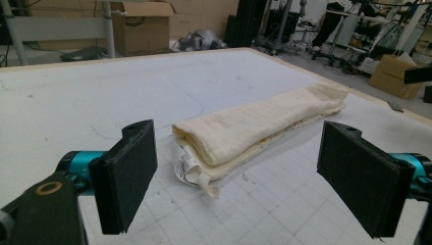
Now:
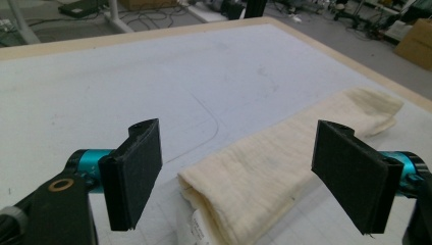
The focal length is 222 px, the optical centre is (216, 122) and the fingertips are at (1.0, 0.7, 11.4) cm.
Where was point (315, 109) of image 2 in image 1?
[279, 96]
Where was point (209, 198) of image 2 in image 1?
[194, 134]
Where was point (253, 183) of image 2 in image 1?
[228, 133]
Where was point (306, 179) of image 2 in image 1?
[269, 129]
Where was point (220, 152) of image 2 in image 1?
[204, 116]
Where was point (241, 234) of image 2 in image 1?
[219, 155]
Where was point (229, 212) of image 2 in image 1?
[210, 142]
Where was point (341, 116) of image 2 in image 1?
[301, 101]
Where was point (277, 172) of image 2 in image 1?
[247, 126]
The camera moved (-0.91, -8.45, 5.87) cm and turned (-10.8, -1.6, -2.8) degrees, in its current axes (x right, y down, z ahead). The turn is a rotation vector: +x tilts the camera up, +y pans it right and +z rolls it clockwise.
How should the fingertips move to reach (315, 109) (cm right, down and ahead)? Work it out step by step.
In image 1: (279, 96)
Lens distortion: small
Without the rotation = (279, 96) rotated by (10.8, 1.6, 2.8) degrees = (291, 55)
Shift in y = 55 - 109 = -54 px
Pixels from centre = 55 - 122 = -67 px
Depth = (focal length × move down - pixels from centre × move ahead) / shift = (222 × (-8.45) - (-67) × 5.87) / (-54) = (-1875.9 - (-393.29)) / (-54) = -1482.61 / (-54) = 27.5 cm
Right of the camera = (x - centre x) × depth / focal length = (315 - 216) × 27.5 / 222 = 12.3 cm
Down from the camera = (y - centre y) × depth / focal length = (109 - 122) × 27.5 / 222 = -1.6 cm
From the fingertips = (right, down, depth) - fingertips = (12.3, -1.6, 27.5) - (1.0, 0.7, 11.4) = (11.3, -2.3, 16.1) cm
Between the fingers? no
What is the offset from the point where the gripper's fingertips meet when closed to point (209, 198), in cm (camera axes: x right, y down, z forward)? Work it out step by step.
In image 1: (194, 134)
Lens distortion: small
Without the rotation = (194, 134) rotated by (10.8, 1.6, 2.8) degrees = (201, 91)
Shift in y = 91 - 198 = -107 px
Pixels from centre = 91 - 122 = -31 px
Depth = (focal length × move down - pixels from centre × move ahead) / shift = (222 × (-8.45) - (-31) × 5.87) / (-107) = (-1875.9 - (-181.97)) / (-107) = -1693.93 / (-107) = 15.8 cm
Right of the camera = (x - centre x) × depth / focal length = (209 - 216) × 15.8 / 222 = -0.5 cm
Down from the camera = (y - centre y) × depth / focal length = (198 - 122) × 15.8 / 222 = 5.4 cm
From the fingertips = (right, down, depth) - fingertips = (-0.5, 5.4, 15.8) - (1.0, 0.7, 11.4) = (-1.5, 4.7, 4.4) cm
Between the fingers? no
